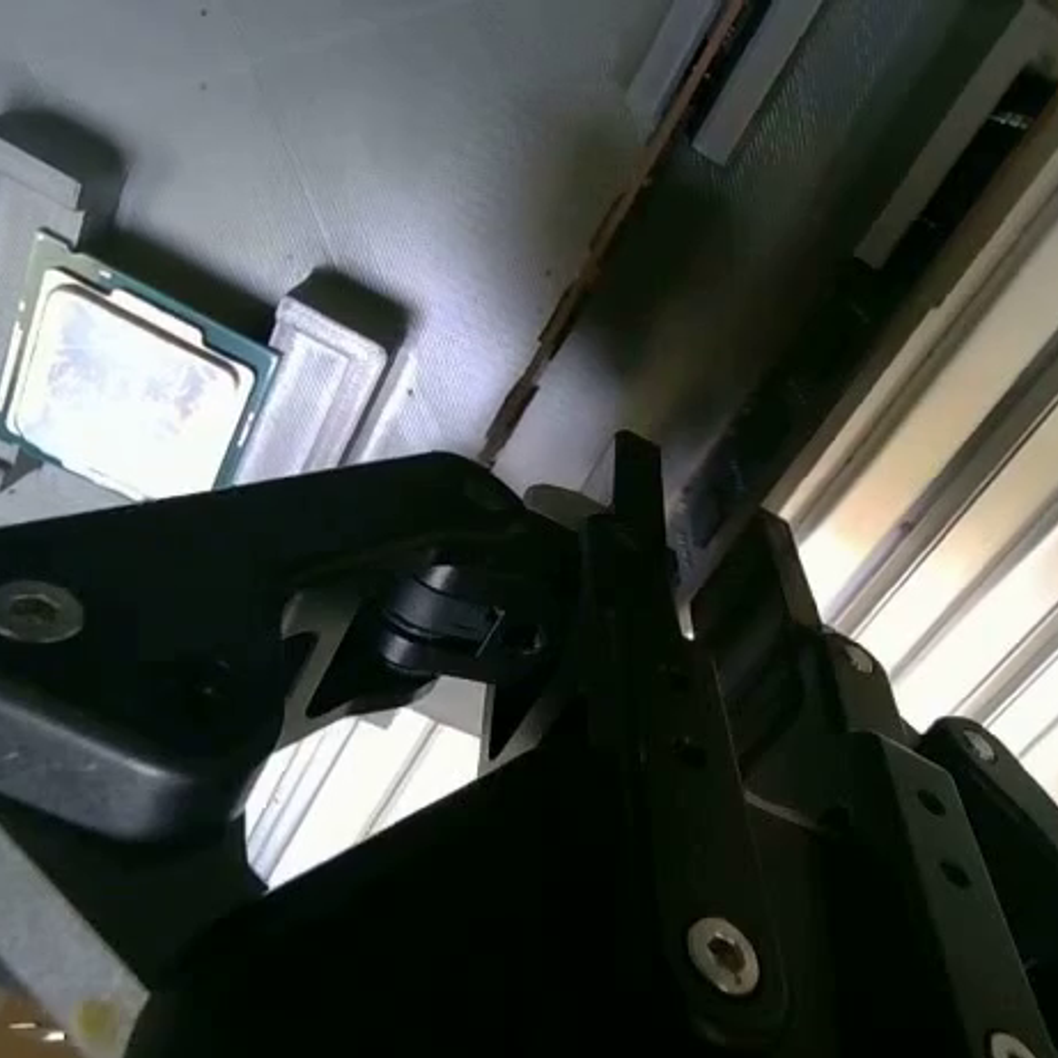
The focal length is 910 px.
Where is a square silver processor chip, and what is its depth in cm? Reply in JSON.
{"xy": [125, 400], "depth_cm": 14.2}
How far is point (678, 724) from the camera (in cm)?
8.5
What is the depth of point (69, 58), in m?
0.129
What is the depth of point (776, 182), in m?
0.139
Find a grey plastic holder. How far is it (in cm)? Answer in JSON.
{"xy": [327, 377], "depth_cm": 14.3}
